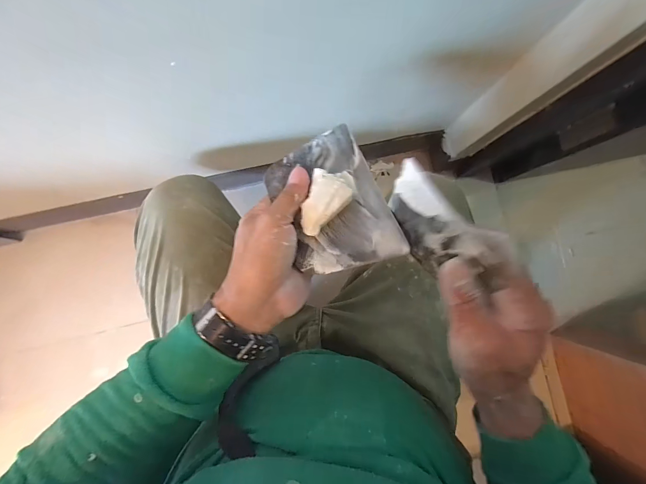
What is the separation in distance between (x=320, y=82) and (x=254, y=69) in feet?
0.602

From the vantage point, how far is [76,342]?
767 millimetres

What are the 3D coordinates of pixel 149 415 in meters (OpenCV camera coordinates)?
(-0.133, 0.133, 0.233)

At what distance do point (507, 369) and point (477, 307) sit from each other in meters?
0.050

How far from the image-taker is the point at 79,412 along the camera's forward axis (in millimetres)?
235

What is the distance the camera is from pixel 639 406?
580mm

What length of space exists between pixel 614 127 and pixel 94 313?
45.35 inches

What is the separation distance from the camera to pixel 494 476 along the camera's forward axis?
26.1 cm

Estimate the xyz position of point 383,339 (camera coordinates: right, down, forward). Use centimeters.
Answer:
(7.9, 12.8, 40.1)

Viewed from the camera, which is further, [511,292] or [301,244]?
[301,244]

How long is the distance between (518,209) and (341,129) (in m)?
0.654

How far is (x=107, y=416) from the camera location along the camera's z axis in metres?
0.231

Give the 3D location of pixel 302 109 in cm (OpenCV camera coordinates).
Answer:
(-5.7, -37.0, 84.4)

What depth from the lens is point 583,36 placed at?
34.4 cm

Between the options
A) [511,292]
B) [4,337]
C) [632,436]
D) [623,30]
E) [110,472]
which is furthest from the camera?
[4,337]

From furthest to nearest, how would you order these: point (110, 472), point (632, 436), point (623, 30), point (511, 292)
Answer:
point (632, 436) > point (623, 30) > point (110, 472) > point (511, 292)

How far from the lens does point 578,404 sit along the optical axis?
73.4cm

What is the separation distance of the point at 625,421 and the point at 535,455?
621mm

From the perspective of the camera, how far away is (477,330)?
0.209m

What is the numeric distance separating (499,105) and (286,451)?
1.820ft

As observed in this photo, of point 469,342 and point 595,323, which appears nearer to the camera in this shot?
point 469,342

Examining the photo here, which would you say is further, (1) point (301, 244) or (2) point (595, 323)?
(2) point (595, 323)

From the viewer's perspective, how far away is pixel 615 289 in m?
0.797
